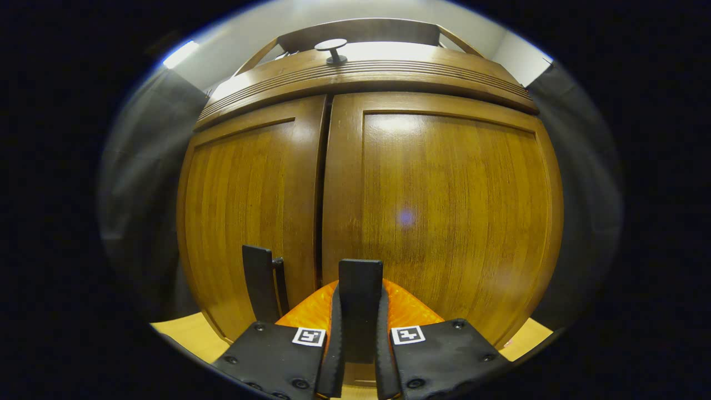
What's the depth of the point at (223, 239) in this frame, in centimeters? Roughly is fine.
approximately 19 cm
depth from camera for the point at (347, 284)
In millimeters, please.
approximately 112 mm
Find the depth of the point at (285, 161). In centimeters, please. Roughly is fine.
approximately 19 cm
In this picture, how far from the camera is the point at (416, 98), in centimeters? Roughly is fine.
approximately 17 cm
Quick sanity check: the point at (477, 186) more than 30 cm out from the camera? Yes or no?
no
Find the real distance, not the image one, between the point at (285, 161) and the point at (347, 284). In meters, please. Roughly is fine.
approximately 0.16 m
